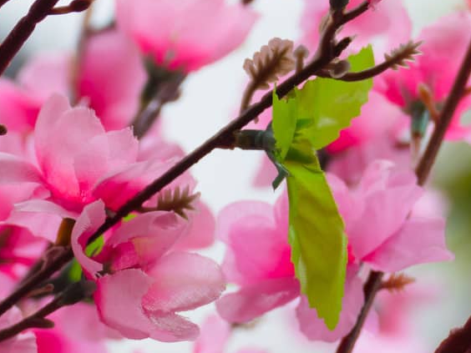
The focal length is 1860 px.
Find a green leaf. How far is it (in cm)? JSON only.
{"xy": [315, 234], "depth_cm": 29.3}
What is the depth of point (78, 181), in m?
0.303
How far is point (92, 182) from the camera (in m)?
0.302
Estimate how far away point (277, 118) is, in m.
0.289
